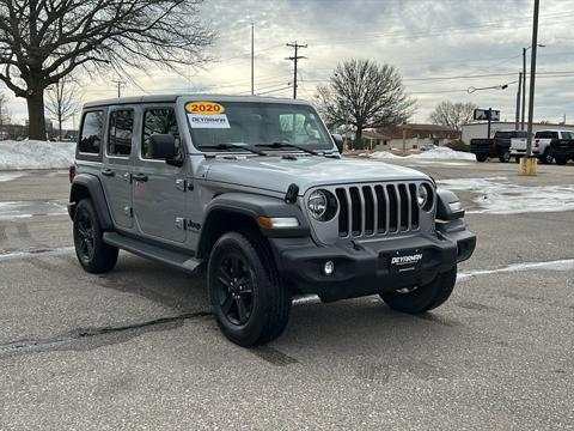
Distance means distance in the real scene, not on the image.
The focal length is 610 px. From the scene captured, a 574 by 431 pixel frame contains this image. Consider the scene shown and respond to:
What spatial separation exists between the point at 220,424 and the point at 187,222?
86.4 inches

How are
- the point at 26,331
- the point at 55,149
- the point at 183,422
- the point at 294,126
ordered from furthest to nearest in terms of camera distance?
the point at 55,149
the point at 294,126
the point at 26,331
the point at 183,422

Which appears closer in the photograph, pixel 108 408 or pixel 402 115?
pixel 108 408

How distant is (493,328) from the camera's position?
5034mm

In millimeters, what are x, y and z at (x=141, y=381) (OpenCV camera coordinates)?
(-921, 1050, 3837)

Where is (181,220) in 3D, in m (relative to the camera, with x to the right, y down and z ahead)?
(-0.91, 0.05, 5.22)

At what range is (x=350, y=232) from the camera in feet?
13.9

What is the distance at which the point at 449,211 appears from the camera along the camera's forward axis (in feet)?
16.0

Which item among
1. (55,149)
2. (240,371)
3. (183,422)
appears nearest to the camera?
(183,422)

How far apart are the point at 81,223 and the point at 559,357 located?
503 centimetres

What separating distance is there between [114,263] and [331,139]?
2833 millimetres

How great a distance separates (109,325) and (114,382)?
1208 millimetres

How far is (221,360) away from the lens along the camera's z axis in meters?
4.20

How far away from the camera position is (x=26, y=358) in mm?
4199

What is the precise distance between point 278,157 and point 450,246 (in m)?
1.60

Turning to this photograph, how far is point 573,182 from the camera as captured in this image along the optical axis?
20284 millimetres

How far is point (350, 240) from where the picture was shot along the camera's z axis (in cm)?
425

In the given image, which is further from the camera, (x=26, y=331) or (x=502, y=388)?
(x=26, y=331)

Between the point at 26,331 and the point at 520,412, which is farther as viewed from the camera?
the point at 26,331

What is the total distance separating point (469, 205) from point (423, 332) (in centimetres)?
988

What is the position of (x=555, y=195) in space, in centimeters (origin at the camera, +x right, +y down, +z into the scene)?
(694, -51, 1617)

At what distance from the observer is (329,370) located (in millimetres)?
4068

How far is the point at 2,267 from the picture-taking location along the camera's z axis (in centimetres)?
708
